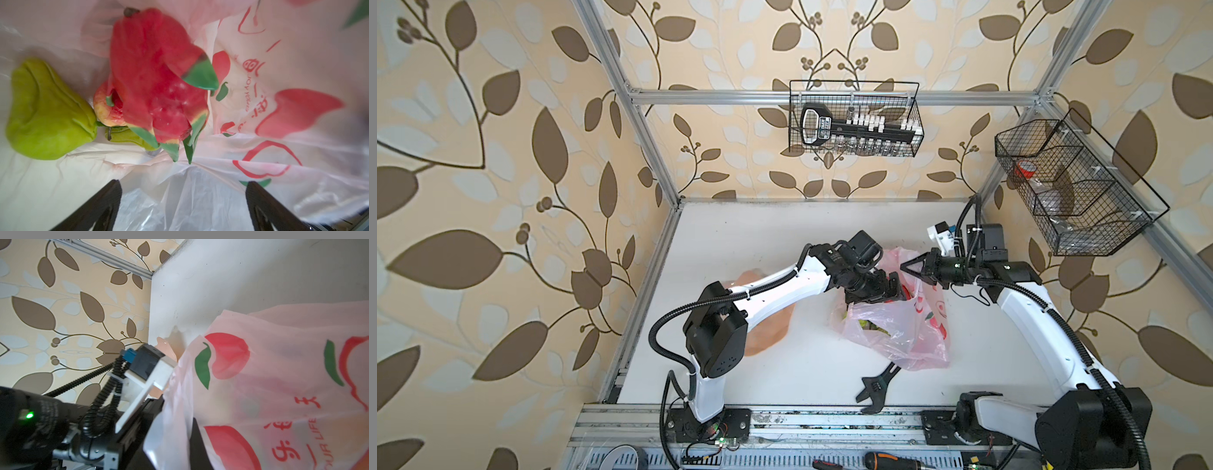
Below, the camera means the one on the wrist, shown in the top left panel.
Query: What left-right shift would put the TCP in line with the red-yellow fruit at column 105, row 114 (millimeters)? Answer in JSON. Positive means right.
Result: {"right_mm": -88}
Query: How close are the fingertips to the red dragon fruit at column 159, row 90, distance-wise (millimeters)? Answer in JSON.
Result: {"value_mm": 70}
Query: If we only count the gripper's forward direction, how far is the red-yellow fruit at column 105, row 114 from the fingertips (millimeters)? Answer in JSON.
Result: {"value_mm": 68}
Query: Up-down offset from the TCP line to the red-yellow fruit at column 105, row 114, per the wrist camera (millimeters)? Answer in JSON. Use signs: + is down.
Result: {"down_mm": -23}
